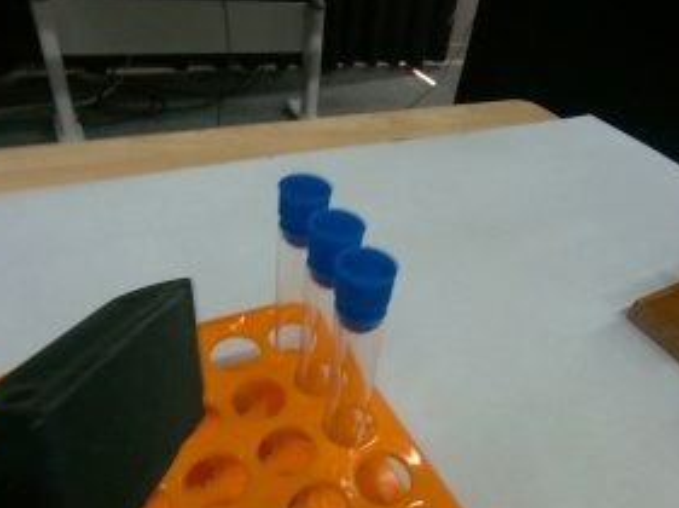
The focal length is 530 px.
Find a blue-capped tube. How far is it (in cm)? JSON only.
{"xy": [366, 267], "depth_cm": 14.1}
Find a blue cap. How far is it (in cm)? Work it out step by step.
Position in the image: (305, 189)
Edge pixels: (304, 175), (304, 245)
Size in pixels = 245 - 175 = 70 px
Actual size ~ 2.2 cm
Depth = focal length * actual size / size in pixels = 530 * 2.2 / 70 = 16.7 cm
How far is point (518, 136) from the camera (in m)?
0.526
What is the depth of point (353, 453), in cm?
17.1
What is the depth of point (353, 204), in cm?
37.5
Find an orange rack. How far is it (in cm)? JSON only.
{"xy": [274, 499], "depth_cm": 15.4}
